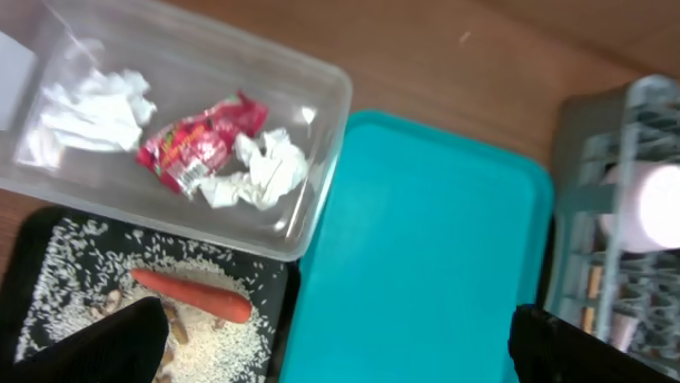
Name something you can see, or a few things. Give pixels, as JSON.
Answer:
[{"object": "clear tub", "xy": [329, 126]}]

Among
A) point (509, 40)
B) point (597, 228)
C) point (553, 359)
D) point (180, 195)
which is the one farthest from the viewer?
point (509, 40)

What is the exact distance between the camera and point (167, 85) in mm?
400

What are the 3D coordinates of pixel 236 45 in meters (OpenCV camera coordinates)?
(-0.097, -0.137, 0.336)

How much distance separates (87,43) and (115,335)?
0.427 meters

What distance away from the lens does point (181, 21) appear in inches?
12.40

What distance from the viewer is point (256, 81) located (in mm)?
414

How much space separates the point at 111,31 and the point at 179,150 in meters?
0.152

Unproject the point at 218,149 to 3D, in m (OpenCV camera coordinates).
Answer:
(-0.132, -0.046, 0.394)

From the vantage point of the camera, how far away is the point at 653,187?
1.348 feet

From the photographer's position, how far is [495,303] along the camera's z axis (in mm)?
466

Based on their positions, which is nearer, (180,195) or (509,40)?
(180,195)

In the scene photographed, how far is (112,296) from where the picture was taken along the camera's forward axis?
0.373 metres

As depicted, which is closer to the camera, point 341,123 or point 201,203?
point 341,123

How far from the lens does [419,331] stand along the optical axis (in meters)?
0.443

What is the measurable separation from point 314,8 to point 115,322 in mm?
451

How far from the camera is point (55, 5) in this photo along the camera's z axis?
0.348 meters

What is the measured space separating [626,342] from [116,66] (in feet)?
2.245
